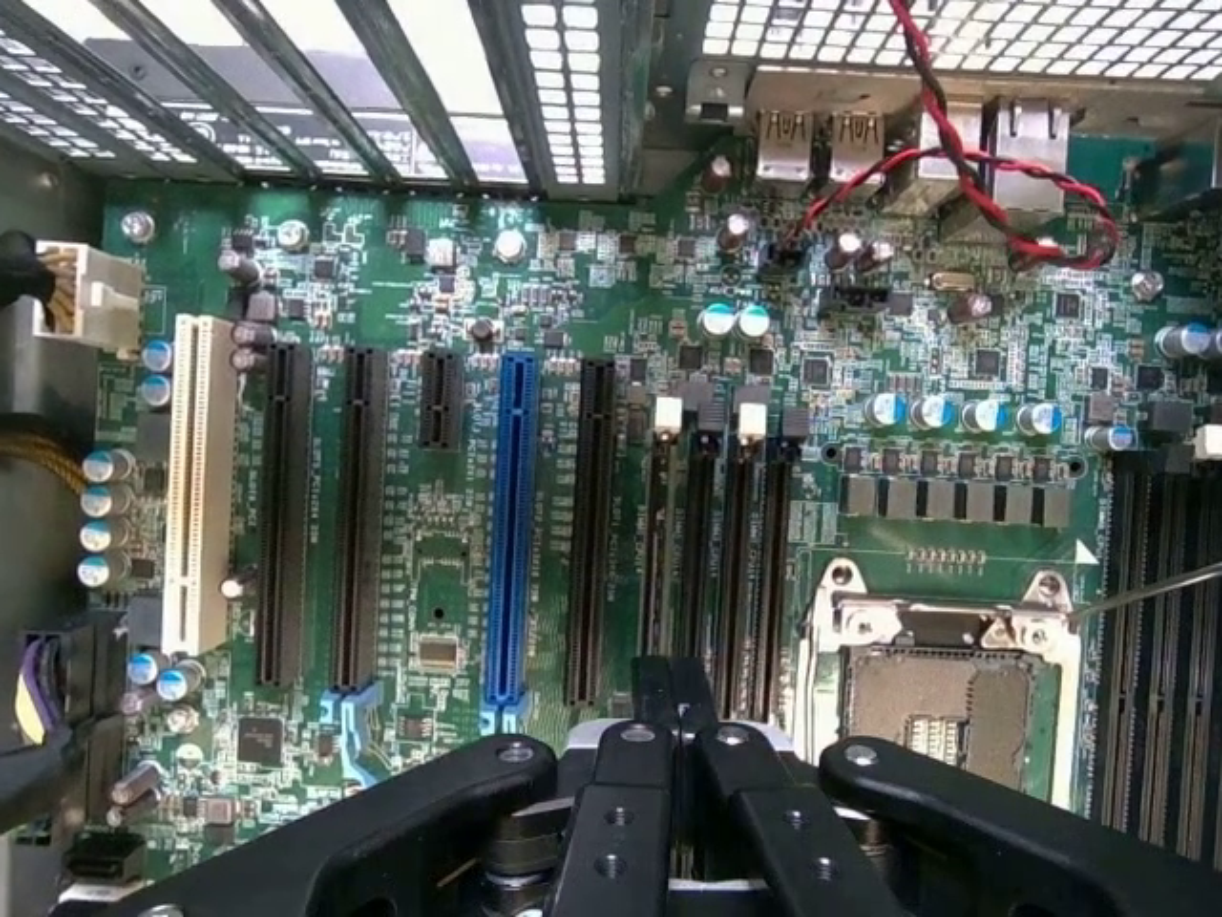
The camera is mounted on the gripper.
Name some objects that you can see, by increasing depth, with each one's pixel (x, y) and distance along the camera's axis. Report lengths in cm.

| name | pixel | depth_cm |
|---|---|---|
| thin metal rod | [294, 75] | 14.1 |
| thin metal rod | [214, 92] | 15.0 |
| thin metal rod | [1180, 581] | 16.2 |
| white PCI slot | [201, 470] | 18.8 |
| silver cylindrical capacitor | [846, 247] | 18.9 |
| silver cylindrical capacitor | [239, 268] | 19.2 |
| silver cylindrical capacitor | [1035, 419] | 19.3 |
| silver cylindrical capacitor | [1192, 339] | 19.3 |
| silver cylindrical capacitor | [1110, 438] | 19.3 |
| silver cylindrical capacitor | [982, 415] | 19.3 |
| black RAM slot | [442, 396] | 19.3 |
| black PCIe slot | [365, 405] | 19.4 |
| silver cylindrical capacitor | [102, 465] | 19.4 |
| black PCIe slot | [596, 440] | 19.4 |
| blue PCIe slot | [516, 442] | 19.5 |
| silver cylindrical capacitor | [111, 499] | 19.5 |
| silver cylindrical capacitor | [186, 677] | 19.7 |
| black PCIe slot | [283, 509] | 19.8 |
| black PCIe slot | [734, 623] | 19.9 |
| silver cylindrical capacitor | [146, 776] | 20.0 |

